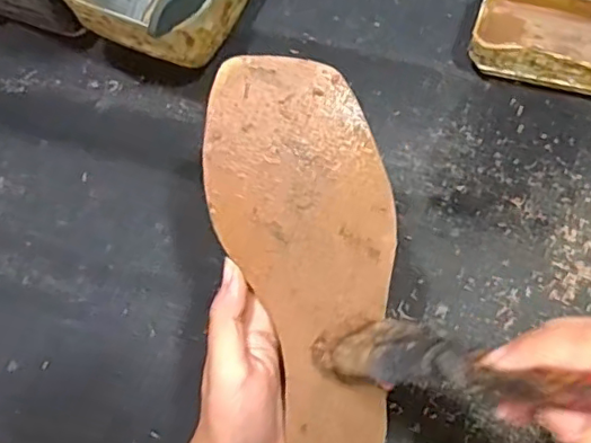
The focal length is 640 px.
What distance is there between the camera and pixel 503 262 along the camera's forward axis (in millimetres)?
446

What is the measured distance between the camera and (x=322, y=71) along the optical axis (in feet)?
1.039

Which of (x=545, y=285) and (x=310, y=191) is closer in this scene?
(x=310, y=191)

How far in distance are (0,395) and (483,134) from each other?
1.312ft

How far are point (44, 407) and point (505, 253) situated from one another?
13.43 inches

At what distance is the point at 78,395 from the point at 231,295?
0.692 feet

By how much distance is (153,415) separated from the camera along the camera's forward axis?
0.463 m

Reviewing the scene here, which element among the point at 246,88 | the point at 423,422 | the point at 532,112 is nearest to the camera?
the point at 246,88

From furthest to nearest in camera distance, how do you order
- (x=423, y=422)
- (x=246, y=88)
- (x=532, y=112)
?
(x=532, y=112) > (x=423, y=422) > (x=246, y=88)

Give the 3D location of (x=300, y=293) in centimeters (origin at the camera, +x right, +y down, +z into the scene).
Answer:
(0.5, 3.7, 33.3)

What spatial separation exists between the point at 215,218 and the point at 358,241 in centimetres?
7.2

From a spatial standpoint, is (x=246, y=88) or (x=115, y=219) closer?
(x=246, y=88)

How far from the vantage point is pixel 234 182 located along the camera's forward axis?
1.051 ft

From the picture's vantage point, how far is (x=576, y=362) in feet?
0.708

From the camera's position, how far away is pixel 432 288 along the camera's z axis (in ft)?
1.470

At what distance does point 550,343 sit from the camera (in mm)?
223

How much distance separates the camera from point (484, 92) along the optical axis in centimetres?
49.3

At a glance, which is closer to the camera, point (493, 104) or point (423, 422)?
point (423, 422)

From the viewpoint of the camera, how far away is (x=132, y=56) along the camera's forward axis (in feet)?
1.923

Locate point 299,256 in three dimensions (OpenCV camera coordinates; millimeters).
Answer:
(4, 17, 328)

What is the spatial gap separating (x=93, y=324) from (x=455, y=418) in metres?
0.265

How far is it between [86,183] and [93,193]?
10 mm

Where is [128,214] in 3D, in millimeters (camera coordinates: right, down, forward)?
(-123, -6, 511)
